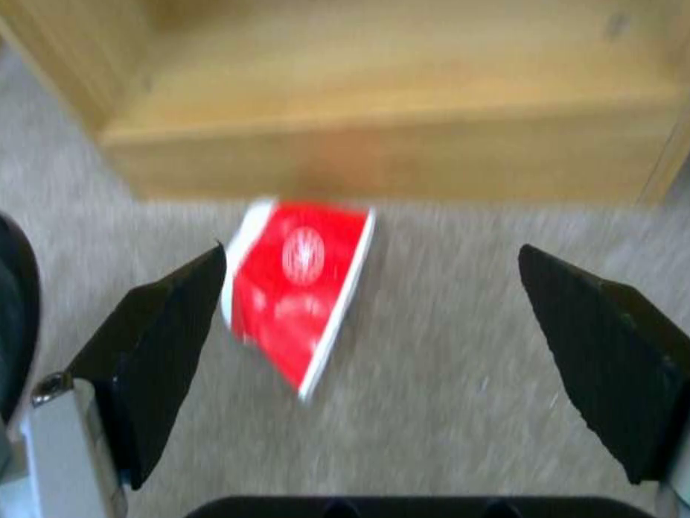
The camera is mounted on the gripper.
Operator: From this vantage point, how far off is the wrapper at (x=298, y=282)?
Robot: 0.332 metres
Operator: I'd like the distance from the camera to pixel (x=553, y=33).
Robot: 0.338 metres
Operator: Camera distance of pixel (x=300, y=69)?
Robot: 0.409 metres
